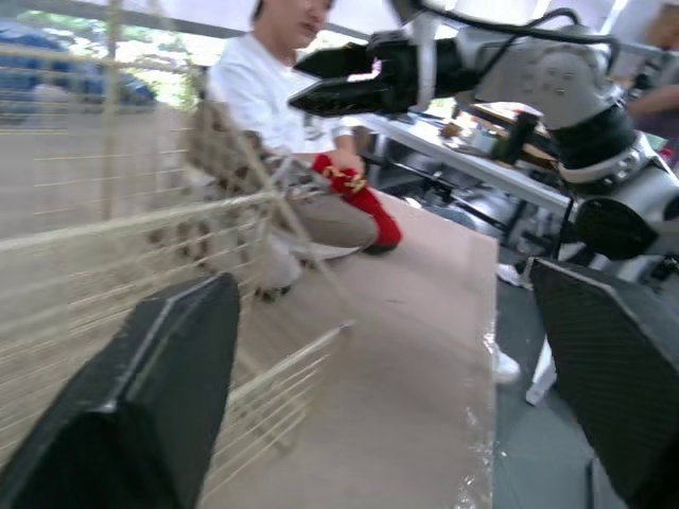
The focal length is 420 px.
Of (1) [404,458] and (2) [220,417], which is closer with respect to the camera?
(2) [220,417]

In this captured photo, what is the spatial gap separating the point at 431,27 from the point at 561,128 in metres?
0.136

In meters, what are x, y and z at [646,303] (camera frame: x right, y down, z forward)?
(0.049, 0.009, 0.068)

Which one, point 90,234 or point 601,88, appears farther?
point 601,88

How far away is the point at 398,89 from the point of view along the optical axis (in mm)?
335

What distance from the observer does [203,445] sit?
0.240ft

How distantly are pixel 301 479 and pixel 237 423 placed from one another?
51 millimetres

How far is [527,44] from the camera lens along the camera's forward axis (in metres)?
0.315

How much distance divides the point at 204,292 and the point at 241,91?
2.926 feet

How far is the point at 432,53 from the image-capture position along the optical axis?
0.328 metres

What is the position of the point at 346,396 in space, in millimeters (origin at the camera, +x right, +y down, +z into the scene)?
(2, 103, 293)

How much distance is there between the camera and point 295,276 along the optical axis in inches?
15.28

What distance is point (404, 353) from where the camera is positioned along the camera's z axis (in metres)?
0.357

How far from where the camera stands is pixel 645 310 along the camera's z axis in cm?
6.6

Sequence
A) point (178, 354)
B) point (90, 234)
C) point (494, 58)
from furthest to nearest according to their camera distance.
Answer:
point (494, 58), point (90, 234), point (178, 354)

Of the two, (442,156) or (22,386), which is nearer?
(22,386)

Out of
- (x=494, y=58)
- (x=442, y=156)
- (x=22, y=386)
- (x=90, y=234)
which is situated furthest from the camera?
(x=442, y=156)

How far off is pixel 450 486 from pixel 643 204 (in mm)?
267

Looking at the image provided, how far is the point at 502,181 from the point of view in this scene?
1188mm

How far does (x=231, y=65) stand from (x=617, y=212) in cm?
79.7

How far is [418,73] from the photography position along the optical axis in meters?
0.329

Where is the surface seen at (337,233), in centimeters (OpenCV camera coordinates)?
(-0.5, -1.5, 42.3)

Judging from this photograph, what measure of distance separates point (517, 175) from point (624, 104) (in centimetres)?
93.2
